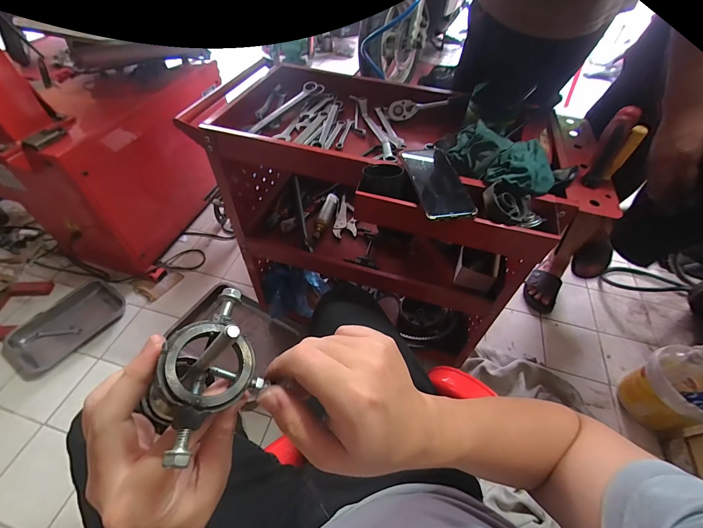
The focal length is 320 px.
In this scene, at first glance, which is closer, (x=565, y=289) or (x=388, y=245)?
(x=388, y=245)

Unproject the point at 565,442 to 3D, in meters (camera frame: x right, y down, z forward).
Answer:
(0.194, 0.162, 0.289)

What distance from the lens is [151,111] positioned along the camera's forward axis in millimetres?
1014

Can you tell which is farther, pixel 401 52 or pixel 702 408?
pixel 401 52

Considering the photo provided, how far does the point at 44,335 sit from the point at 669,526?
1.43 m

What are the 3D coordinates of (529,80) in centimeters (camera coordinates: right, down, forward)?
(32.1, -33.1, 57.6)

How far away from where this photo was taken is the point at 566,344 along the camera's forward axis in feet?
3.52

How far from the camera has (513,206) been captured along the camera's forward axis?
1.533 feet

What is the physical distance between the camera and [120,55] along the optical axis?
1.03 m

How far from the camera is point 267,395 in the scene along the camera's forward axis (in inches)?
7.13

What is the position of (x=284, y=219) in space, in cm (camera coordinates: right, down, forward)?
(-18.9, -12.5, 89.6)

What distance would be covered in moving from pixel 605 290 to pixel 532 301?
0.29 meters

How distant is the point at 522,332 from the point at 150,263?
4.382 feet

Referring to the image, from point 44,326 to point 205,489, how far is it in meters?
1.24

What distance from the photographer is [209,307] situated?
1134mm

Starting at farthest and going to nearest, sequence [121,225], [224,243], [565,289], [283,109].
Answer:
[224,243] → [565,289] → [121,225] → [283,109]

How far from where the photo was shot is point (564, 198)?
482 mm

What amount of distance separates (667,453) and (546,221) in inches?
34.99

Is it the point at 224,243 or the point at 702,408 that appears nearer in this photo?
the point at 702,408

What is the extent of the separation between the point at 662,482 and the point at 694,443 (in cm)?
91.2

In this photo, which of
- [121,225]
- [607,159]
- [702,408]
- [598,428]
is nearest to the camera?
[598,428]

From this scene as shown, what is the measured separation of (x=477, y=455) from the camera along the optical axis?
0.802ft

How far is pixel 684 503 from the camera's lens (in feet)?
0.65
